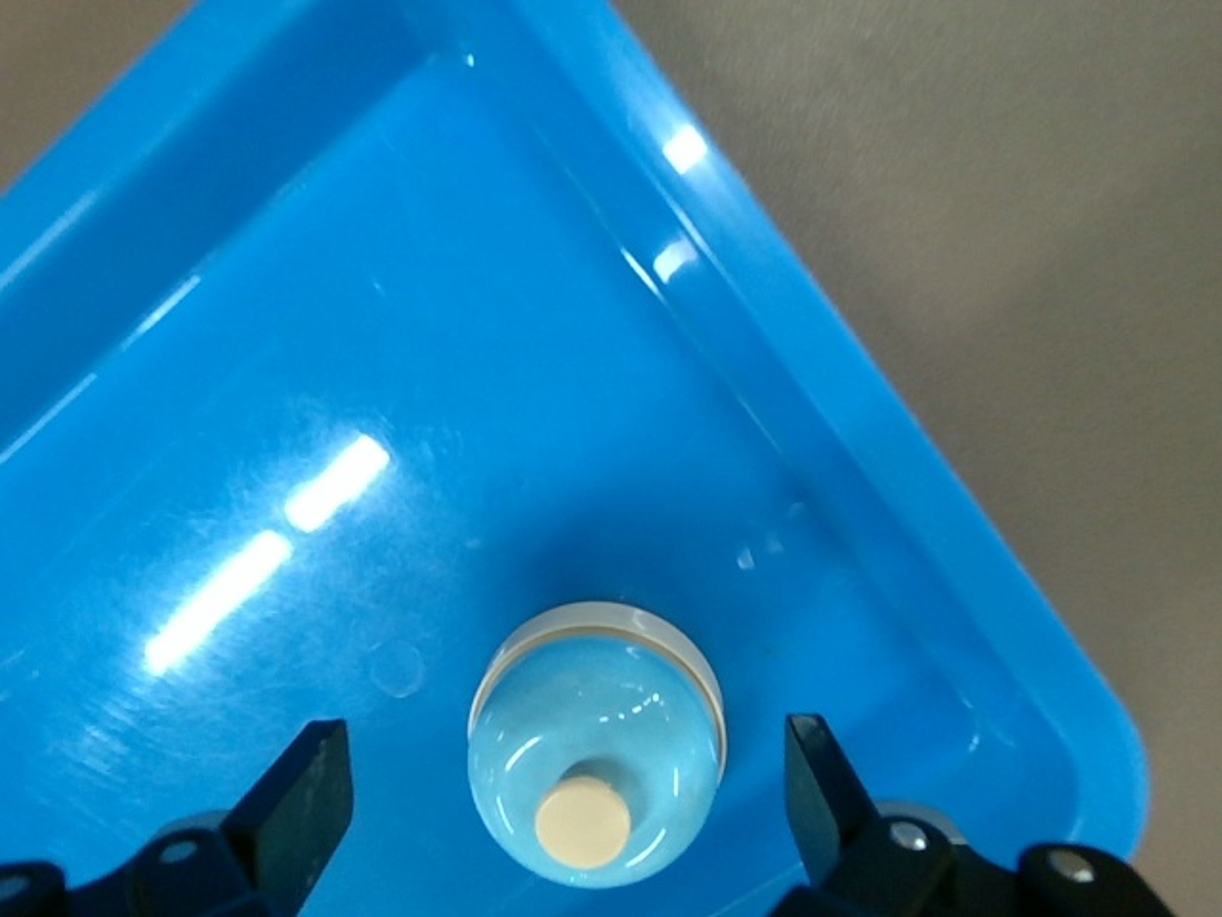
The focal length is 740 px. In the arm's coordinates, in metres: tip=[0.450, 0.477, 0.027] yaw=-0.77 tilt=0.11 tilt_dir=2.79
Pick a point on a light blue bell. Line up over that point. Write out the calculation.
Light blue bell: at (594, 740)
Where the gripper would land: (566, 730)
Gap right in the picture ≈ 0.007 m
Gap up in the picture ≈ 0.001 m
Picture right, in the arm's axes = (cos(yaw), sin(yaw)) = (cos(-0.77), sin(-0.77)) = (0.718, -0.696)
Picture up, in the arm's axes = (-sin(yaw), cos(yaw)) = (0.696, 0.718)
Move = gap right × picture right + gap up × picture up = 0.007 × (0.718, -0.696) + 0.001 × (0.696, 0.718) = (0.006, -0.004) m
Goal = tip + move = (0.450, 0.477) + (0.006, -0.004) = (0.456, 0.473) m
Distance to move = √(0.006² + (-0.004)²) = 0.007 m
Lined up before the move (within 0.02 m)? 0.007 < 0.02, so yes
